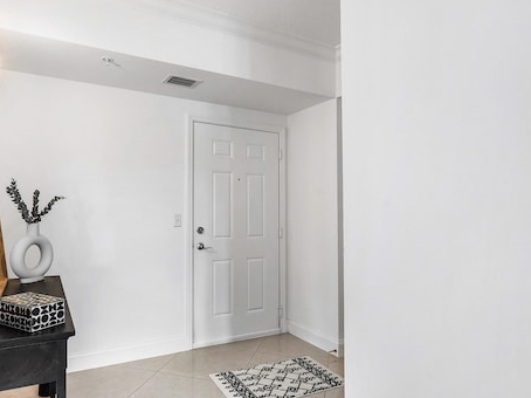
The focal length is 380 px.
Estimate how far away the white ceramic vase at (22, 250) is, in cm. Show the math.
Opposite edges: (31, 223), (31, 283)
Physical span ~ 30.3 cm
Span in the image = 283 - 223 = 60 px
Depth = focal length * physical span / span in the image = 380 * 30.3 / 60 = 191.9 cm
